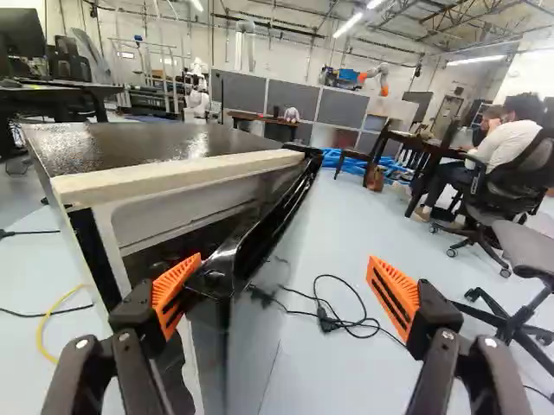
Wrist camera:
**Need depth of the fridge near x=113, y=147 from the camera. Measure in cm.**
32.9

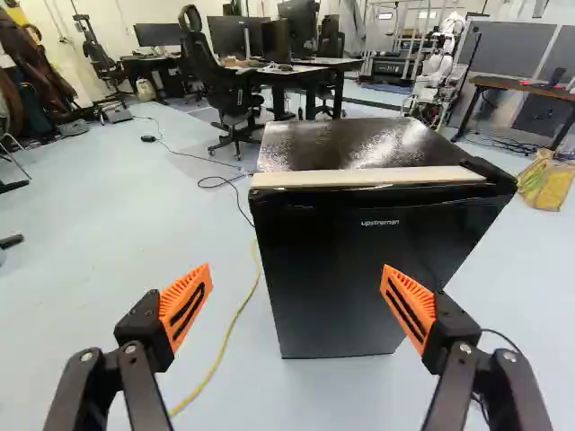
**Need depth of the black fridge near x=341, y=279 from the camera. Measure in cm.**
51.7

